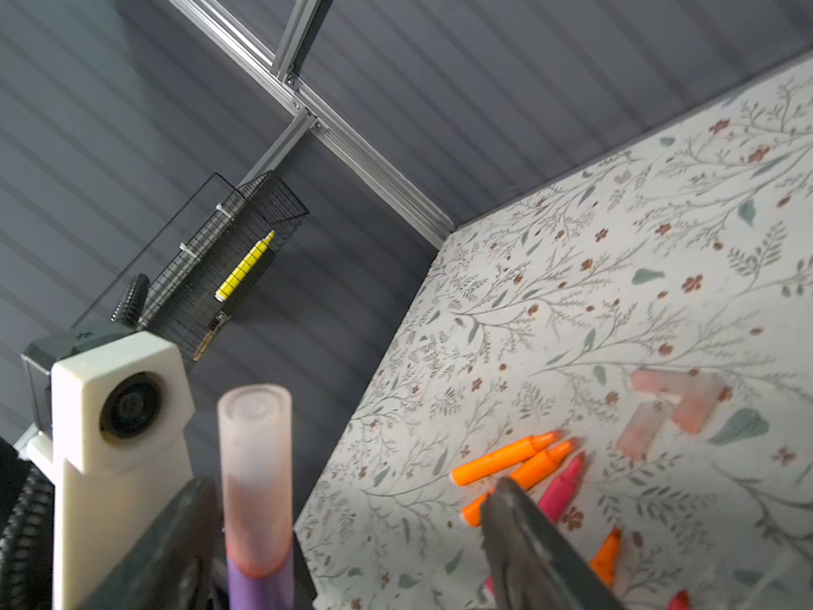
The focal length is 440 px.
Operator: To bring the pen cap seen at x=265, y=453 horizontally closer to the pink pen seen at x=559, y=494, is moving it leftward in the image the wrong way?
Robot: yes
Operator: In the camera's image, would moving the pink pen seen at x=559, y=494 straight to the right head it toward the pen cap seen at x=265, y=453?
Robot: no
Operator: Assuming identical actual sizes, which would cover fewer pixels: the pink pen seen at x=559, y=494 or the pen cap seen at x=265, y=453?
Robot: the pink pen
